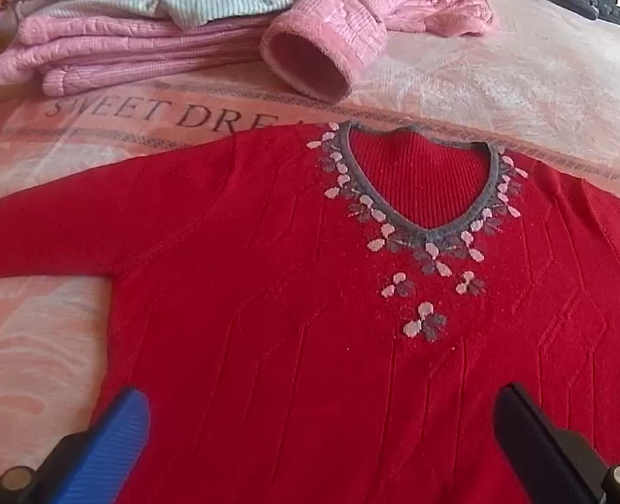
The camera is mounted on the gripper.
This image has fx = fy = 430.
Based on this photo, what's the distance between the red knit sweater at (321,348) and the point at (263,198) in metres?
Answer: 0.146 meters
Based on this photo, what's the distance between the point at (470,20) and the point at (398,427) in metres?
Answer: 0.617 meters
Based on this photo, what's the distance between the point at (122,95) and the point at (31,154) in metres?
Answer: 0.133 meters
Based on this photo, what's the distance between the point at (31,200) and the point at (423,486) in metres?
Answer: 0.412 meters
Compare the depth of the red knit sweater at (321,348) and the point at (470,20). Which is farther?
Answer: the point at (470,20)
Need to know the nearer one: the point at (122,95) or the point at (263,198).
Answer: the point at (263,198)
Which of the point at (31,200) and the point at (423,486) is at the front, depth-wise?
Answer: the point at (423,486)
